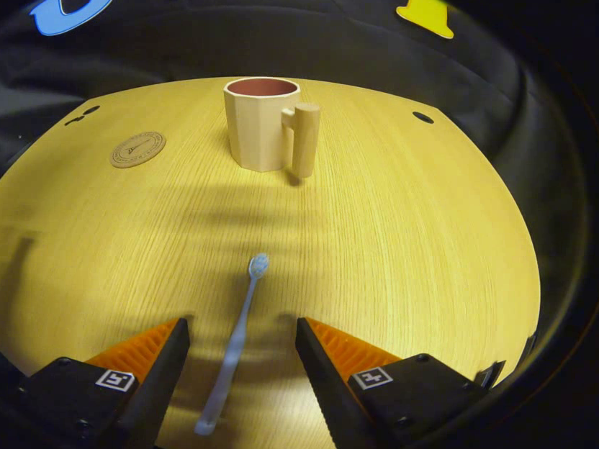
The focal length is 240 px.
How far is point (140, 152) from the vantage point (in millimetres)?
246

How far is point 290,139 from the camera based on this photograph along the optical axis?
0.213 m

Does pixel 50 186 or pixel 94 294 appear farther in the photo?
pixel 50 186

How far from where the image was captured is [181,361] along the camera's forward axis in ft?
0.326

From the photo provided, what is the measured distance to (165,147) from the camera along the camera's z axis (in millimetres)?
254

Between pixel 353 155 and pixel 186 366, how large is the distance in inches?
11.68

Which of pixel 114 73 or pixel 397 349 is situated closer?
pixel 397 349

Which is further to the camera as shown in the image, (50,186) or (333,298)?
(50,186)

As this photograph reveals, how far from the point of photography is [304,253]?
0.186 metres

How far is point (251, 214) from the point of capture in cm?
20.3

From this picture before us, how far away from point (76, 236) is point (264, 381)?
0.787ft

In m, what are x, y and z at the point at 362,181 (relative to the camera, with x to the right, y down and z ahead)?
(0.071, -0.052, 0.247)

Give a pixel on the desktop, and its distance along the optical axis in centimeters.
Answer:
(368, 244), 19.9 centimeters

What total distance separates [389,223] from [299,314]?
0.420 ft

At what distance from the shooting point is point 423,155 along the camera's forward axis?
12.00 inches

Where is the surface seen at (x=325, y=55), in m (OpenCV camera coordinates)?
(0.095, -0.434, 0.397)

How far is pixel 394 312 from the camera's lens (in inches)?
6.42

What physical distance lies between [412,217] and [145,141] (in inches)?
14.36
